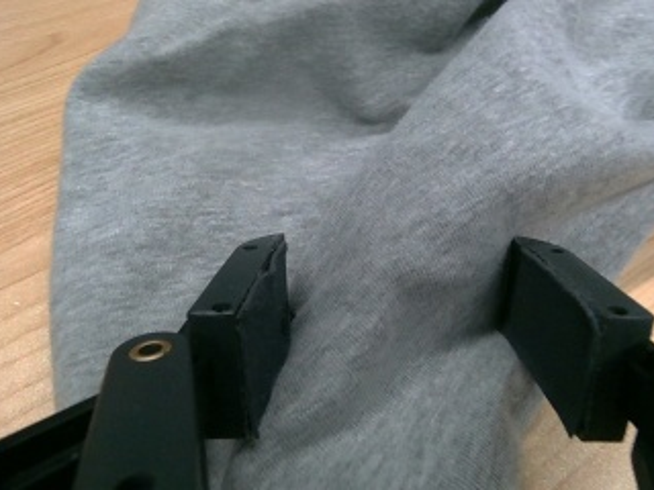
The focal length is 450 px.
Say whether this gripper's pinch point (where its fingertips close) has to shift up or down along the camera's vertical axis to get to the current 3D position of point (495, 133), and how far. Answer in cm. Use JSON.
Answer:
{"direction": "up", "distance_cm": 3.1}

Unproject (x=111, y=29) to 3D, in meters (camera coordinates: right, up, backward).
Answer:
(-0.085, 0.086, -0.181)

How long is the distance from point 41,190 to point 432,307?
122 millimetres

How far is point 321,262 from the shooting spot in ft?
0.31

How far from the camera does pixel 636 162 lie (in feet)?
0.30

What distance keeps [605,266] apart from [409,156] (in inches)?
2.02

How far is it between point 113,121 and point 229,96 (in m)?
0.03

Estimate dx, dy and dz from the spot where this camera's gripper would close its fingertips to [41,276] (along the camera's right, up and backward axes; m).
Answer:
(-0.092, -0.001, -0.009)

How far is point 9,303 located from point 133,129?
0.06 metres

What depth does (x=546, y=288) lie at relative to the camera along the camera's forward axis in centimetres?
7.6

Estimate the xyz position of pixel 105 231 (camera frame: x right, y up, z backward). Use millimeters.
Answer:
(-50, 3, -103)

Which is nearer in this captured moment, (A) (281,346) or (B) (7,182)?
(A) (281,346)

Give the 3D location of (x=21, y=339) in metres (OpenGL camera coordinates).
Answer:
(-0.075, -0.023, -0.113)

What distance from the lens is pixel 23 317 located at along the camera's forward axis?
0.12 m

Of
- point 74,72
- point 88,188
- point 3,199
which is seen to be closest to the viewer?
point 88,188

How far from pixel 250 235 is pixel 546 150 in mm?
67

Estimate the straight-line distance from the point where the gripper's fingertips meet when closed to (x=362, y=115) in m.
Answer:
0.05

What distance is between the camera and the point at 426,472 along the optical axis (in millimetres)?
76

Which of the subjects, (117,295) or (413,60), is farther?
(413,60)

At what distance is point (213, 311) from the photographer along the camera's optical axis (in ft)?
0.23

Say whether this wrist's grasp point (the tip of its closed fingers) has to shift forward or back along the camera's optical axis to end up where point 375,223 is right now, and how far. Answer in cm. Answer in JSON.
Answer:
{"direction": "back", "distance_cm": 2.2}

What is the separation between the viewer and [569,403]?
0.227 feet

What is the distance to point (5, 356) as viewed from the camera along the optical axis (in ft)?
0.37

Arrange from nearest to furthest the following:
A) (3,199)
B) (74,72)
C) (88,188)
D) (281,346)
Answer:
(281,346), (88,188), (3,199), (74,72)

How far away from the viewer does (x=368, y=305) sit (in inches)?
3.33

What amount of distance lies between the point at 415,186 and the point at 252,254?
0.04 m
